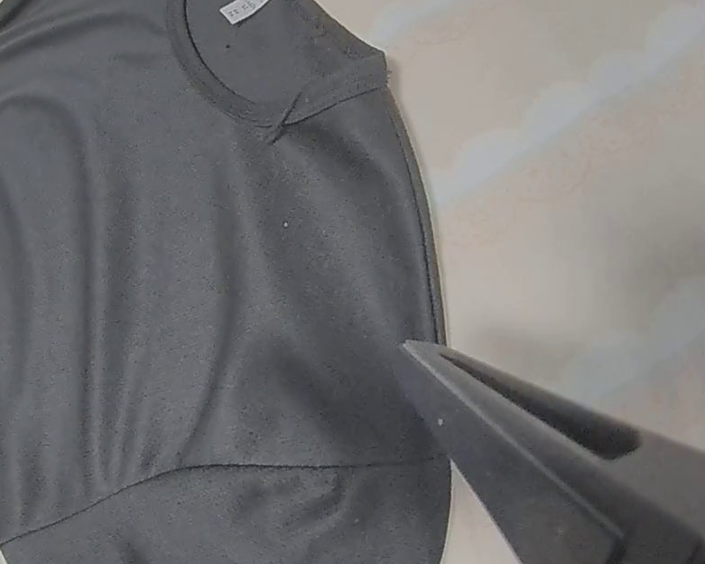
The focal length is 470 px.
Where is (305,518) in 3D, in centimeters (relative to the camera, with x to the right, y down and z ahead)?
(-1.0, 7.3, 14.8)

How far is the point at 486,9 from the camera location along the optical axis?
0.180 meters

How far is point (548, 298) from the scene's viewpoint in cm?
15.3

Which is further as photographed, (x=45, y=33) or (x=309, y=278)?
(x=45, y=33)

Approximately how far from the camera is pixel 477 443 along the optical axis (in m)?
0.086

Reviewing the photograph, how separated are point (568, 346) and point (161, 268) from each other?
152mm

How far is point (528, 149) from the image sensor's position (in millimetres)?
164

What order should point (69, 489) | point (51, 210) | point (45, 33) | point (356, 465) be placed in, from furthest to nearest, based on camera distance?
point (45, 33) → point (51, 210) → point (69, 489) → point (356, 465)

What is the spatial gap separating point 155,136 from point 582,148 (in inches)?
7.34

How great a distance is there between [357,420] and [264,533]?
47 millimetres

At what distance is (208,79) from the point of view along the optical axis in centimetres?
21.0

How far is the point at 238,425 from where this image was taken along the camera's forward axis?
161mm

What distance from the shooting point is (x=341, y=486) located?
0.148 meters

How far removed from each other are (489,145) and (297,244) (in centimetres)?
7.8

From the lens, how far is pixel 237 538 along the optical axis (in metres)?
0.152

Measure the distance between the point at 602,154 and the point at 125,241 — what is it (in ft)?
0.638

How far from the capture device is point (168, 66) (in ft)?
0.721

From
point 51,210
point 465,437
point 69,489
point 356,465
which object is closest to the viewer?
point 465,437

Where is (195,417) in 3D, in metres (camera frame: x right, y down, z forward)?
(-0.052, 0.050, 0.166)

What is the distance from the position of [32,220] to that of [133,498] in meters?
0.162

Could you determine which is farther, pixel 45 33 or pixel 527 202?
pixel 45 33

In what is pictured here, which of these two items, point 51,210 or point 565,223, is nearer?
point 565,223

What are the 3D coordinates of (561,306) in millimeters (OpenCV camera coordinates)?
(64, 10, 152)
